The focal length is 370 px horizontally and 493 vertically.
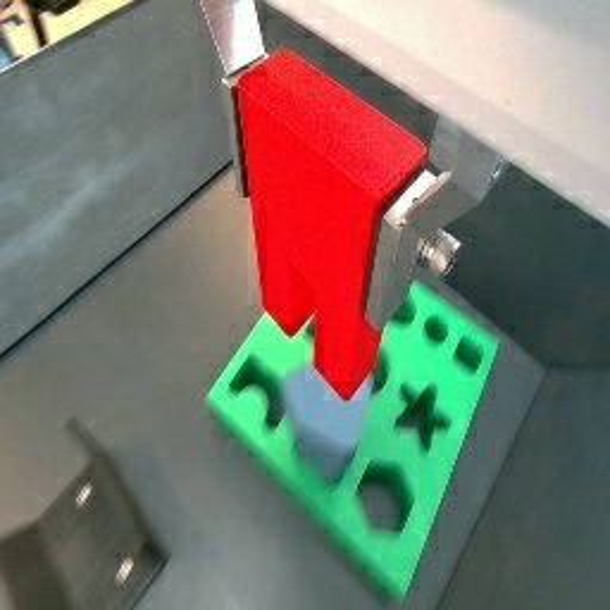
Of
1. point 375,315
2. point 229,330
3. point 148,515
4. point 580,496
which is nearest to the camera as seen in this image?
point 375,315

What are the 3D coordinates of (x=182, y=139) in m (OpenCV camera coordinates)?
(-0.176, -0.189, 0.564)

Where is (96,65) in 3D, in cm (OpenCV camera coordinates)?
(-27.7, -24.7, 50.6)

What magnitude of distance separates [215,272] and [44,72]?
29.0 cm

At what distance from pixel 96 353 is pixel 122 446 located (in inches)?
4.05

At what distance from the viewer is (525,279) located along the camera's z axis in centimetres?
42.4

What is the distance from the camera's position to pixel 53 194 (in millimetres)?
479

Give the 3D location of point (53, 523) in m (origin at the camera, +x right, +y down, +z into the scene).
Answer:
(-0.247, 0.166, 0.372)

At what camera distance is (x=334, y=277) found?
139 mm

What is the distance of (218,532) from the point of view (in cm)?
37.6

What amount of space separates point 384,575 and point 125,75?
22.35 inches

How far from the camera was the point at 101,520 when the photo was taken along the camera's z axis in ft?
1.22

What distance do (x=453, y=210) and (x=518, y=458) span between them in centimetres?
38.4

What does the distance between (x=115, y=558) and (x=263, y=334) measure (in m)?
0.22

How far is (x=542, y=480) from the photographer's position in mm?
364

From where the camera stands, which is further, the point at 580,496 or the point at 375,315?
the point at 580,496

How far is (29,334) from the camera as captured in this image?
470 mm

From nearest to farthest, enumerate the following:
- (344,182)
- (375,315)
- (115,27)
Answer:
1. (344,182)
2. (375,315)
3. (115,27)

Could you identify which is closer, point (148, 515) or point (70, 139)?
point (148, 515)

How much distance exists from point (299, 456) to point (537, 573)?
0.22 metres

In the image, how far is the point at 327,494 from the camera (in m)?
0.34

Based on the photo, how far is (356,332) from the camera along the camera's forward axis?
0.483ft

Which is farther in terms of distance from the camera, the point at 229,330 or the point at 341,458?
the point at 229,330
